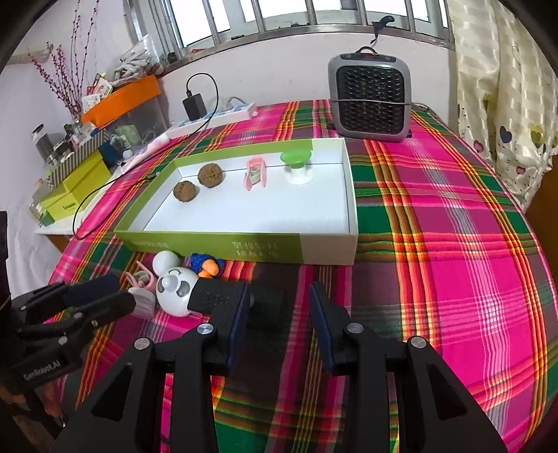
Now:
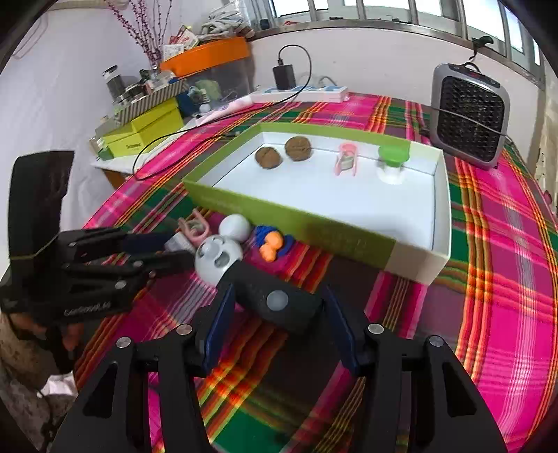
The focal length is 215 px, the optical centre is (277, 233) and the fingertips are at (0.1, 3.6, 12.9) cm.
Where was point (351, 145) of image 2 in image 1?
[257, 159]
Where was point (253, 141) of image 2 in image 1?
[171, 179]
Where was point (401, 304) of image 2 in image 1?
[330, 289]
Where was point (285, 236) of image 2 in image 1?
[217, 260]
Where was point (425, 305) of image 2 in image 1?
[354, 283]
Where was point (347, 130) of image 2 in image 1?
[254, 145]
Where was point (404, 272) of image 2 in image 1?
[321, 260]
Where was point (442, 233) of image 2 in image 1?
[351, 214]
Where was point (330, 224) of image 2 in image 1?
[241, 237]
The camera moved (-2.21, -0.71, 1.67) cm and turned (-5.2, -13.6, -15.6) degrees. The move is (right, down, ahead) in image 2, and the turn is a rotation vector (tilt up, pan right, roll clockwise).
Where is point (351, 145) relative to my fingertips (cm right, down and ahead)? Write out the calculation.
Same point in image 1: (257, 159)
Lens distortion: too large to triangulate
Estimated depth ≈ 21.7 cm
Right of the camera ≈ 8.3 cm
Down from the camera ≈ -9.9 cm
Offset = (right, down, depth) - fingertips = (8.3, -9.9, 21.7) - (0.1, 3.6, 12.9) = (8.2, -13.5, 8.8) cm
Would closing now pinch that exact spot? no
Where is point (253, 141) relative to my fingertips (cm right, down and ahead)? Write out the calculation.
Same point in image 1: (171, 179)
Lens distortion: too large to triangulate
Estimated depth ≈ 27.3 cm
Right of the camera ≈ -3.3 cm
Down from the camera ≈ -12.5 cm
Offset = (right, down, depth) - fingertips = (-3.3, -12.5, 27.3) - (0.1, 3.6, 12.9) = (-3.4, -16.1, 14.4) cm
Would closing now pinch that exact spot? no
